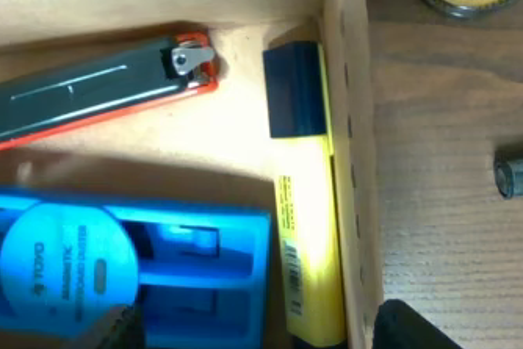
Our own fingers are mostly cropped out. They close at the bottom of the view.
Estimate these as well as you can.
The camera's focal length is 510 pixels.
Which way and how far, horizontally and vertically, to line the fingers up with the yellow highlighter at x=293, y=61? The alignment correction needed for the yellow highlighter at x=293, y=61 in the end effector's frame is 1.3 cm to the right and 2.6 cm up.
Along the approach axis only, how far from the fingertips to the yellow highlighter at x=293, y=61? Only counting the approach direction, the yellow highlighter at x=293, y=61 is forward of the fingertip plane by 10.6 cm.
